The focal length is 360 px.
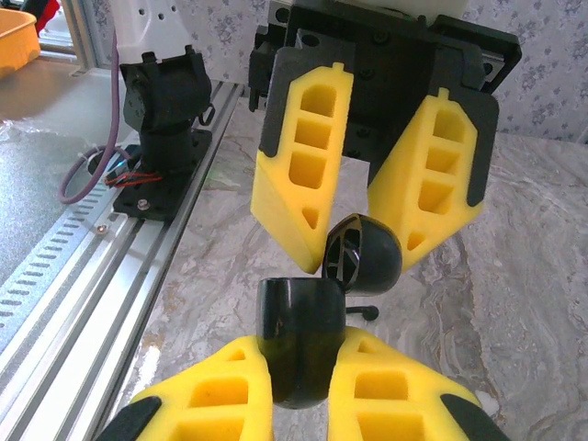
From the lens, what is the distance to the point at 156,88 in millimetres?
367

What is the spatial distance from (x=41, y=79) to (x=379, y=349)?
0.777 meters

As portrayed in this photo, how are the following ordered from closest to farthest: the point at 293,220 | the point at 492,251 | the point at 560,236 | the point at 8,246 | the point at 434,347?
the point at 293,220
the point at 434,347
the point at 8,246
the point at 492,251
the point at 560,236

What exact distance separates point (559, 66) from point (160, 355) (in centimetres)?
79.8

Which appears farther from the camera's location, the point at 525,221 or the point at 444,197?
the point at 525,221

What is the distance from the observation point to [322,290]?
84 mm

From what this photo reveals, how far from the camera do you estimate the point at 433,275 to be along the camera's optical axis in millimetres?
394

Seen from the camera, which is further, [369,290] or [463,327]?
[463,327]

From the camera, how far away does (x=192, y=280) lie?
0.352m

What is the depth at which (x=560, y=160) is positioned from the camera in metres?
0.635

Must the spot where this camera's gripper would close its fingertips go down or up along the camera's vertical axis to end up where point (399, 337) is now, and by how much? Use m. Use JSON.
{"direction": "down", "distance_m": 0.073}

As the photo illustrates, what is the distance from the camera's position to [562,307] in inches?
14.98

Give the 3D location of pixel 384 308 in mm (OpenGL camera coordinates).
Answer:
(87, -87, -354)

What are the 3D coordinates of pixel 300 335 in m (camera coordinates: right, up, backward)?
(0.001, -0.026, -0.079)

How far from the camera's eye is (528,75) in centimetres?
66.8

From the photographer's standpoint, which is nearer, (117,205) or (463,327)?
(463,327)

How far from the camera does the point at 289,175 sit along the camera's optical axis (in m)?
0.113

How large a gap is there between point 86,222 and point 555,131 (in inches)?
33.85

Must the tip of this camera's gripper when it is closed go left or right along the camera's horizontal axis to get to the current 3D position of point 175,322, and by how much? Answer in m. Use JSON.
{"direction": "left", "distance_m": 0.107}

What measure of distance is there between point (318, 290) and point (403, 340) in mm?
279

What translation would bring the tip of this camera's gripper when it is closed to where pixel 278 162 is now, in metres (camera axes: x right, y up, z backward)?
(-0.006, 0.053, -0.015)

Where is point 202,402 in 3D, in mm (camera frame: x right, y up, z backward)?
(-18, -36, -71)

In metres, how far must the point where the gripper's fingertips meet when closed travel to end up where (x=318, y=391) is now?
0.014

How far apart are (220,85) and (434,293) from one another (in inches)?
21.72

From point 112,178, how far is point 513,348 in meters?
0.458

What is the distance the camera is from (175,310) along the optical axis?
1.065 feet

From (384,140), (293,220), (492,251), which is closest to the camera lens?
(293,220)
